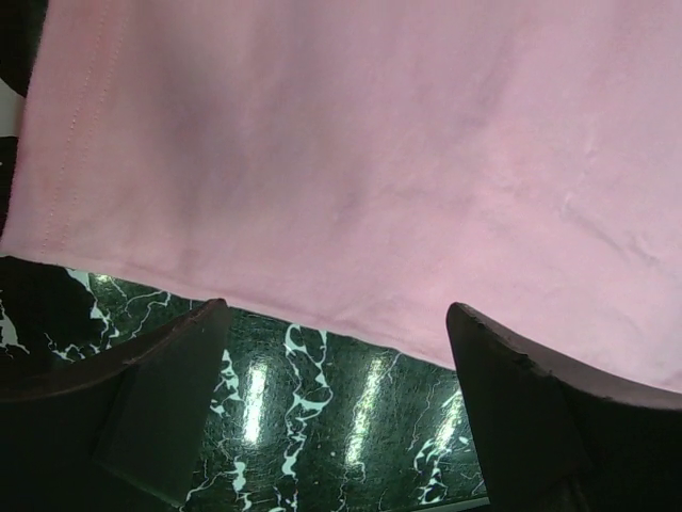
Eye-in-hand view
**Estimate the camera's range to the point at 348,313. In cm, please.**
23.2 centimeters

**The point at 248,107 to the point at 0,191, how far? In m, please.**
0.099 meters

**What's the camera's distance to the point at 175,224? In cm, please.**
18.1 centimeters

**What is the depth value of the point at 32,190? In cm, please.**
15.8 centimeters

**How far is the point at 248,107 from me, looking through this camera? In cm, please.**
16.8 centimeters

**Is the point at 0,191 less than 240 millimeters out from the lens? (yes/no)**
yes

